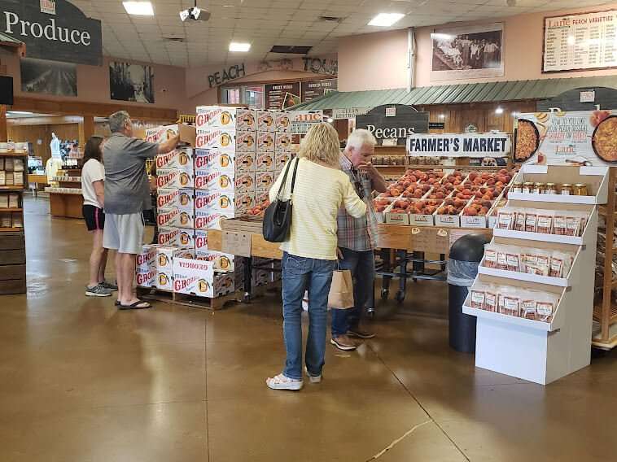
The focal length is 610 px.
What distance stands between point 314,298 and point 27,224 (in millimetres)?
10816

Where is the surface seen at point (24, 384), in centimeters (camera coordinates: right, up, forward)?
(-177, -96, 381)

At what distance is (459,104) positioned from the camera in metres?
12.3

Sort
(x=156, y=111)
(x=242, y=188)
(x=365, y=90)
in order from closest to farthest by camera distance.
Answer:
(x=242, y=188) → (x=365, y=90) → (x=156, y=111)

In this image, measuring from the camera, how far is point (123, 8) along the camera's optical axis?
38.5 feet

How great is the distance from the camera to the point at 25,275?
253 inches

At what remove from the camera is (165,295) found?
20.3ft

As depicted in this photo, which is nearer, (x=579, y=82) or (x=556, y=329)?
(x=556, y=329)

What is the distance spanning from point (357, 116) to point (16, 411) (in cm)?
581

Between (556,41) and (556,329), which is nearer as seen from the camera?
(556,329)

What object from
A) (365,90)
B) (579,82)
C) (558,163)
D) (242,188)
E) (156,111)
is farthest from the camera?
(156,111)

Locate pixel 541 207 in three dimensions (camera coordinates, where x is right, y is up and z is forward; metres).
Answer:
(1.63, 0.17, 4.26)

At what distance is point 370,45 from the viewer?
45.7 feet

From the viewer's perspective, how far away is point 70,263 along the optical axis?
27.0ft

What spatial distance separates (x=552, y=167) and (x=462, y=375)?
1682 millimetres

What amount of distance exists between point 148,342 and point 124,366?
55 cm

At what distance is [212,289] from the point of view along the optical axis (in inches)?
222

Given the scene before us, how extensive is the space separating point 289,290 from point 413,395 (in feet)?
3.22

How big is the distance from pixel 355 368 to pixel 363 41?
1130 cm

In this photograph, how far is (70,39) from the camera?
503 cm

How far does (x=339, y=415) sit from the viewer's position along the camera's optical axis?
3.37 metres

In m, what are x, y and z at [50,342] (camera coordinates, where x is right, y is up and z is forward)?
(-1.98, -0.85, 4.69)

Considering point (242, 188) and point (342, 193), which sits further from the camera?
point (242, 188)
